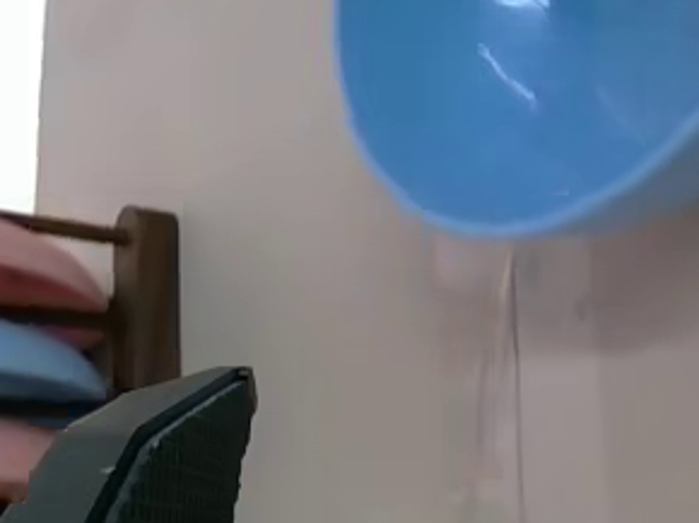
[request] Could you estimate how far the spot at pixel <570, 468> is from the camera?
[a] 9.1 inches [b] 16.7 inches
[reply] a
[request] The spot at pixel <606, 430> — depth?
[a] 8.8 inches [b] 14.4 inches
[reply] a
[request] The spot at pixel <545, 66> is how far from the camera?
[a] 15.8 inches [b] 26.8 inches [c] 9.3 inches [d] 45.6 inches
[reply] c
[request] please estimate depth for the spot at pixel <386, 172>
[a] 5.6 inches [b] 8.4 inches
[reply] b
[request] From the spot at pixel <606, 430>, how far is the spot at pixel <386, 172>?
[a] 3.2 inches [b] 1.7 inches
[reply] a
